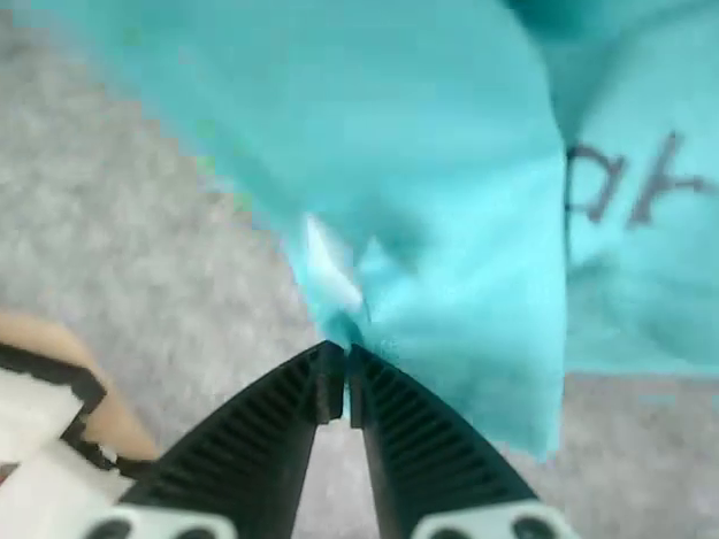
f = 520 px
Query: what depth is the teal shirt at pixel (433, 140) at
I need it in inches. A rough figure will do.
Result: 4 in
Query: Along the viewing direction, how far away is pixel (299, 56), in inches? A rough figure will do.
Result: 4 in
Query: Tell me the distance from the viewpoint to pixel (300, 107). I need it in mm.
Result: 110 mm
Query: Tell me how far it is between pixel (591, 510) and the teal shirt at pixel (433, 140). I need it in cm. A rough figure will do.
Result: 14 cm
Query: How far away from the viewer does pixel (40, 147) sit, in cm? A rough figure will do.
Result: 14 cm
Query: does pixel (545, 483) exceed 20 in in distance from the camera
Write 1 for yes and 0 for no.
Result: 0
